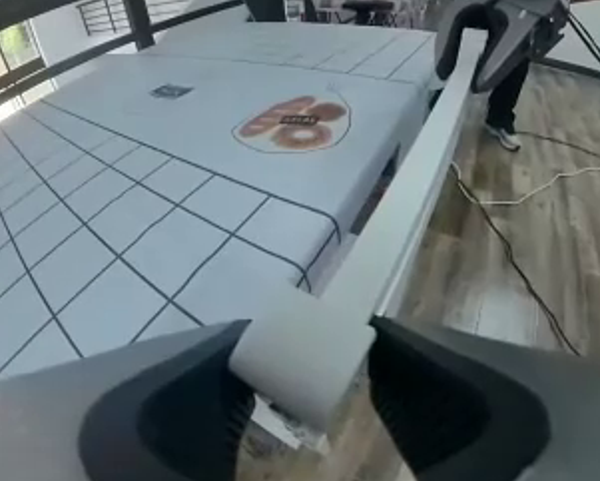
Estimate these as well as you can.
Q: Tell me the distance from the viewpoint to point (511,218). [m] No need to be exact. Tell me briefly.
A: I'd estimate 1.17 m.
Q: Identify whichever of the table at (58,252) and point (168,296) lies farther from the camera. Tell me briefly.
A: It would be the table at (58,252).
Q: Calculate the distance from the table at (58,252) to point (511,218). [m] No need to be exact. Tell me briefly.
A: Straight line: 1.48 m.
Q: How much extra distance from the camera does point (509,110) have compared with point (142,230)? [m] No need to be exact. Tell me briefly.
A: I'd say 1.13 m.
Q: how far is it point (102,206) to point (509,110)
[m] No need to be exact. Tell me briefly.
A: Looks like 1.89 m.
